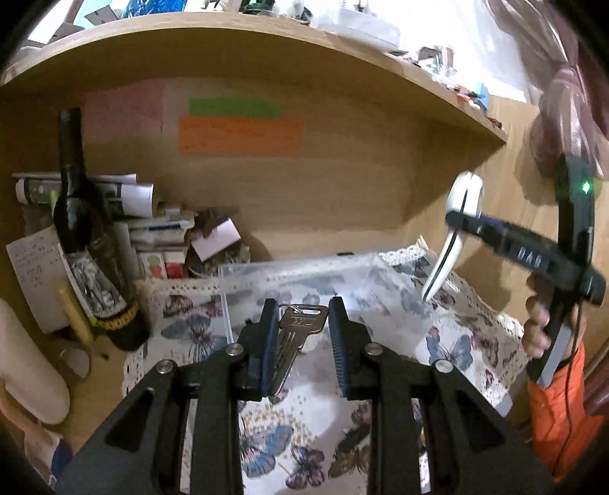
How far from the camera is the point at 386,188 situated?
505mm

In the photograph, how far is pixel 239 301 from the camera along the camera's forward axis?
34.0 cm

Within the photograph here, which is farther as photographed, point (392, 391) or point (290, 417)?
point (290, 417)

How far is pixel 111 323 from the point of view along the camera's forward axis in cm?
19.0

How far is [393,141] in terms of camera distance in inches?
17.56

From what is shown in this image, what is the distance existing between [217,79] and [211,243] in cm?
25.6

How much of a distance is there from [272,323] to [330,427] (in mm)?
188

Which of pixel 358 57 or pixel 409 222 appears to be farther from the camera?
pixel 409 222

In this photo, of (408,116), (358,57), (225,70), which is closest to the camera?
(358,57)

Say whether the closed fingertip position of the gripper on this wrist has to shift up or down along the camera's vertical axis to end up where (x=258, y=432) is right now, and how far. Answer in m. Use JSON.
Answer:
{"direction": "down", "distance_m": 0.153}

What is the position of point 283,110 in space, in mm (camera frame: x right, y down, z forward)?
(-35, -222, 338)

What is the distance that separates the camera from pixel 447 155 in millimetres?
423

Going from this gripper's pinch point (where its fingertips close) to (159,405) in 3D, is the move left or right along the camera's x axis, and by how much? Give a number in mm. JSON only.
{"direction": "left", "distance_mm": 42}

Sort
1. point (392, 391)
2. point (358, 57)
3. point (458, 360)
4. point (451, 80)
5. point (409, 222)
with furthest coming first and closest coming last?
1. point (409, 222)
2. point (451, 80)
3. point (458, 360)
4. point (358, 57)
5. point (392, 391)

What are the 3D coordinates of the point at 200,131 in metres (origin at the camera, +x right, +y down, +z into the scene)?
(-0.161, -0.176, 0.305)

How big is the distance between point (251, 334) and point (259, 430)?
175mm

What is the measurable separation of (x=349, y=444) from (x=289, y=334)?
178mm

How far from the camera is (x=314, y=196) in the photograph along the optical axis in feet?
1.467

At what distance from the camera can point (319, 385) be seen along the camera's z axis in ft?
0.782

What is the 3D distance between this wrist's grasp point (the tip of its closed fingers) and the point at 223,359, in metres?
0.065

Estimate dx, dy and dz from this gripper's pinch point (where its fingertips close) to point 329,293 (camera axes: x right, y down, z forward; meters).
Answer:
(0.042, 0.046, 0.259)

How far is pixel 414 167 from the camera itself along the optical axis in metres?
0.505

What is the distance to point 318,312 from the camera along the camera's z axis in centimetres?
12.6

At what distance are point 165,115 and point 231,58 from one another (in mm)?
162

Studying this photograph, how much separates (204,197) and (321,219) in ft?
0.772

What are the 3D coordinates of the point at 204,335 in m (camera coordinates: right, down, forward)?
(-0.130, 0.116, 0.267)

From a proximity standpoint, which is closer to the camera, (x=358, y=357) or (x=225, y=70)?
(x=358, y=357)
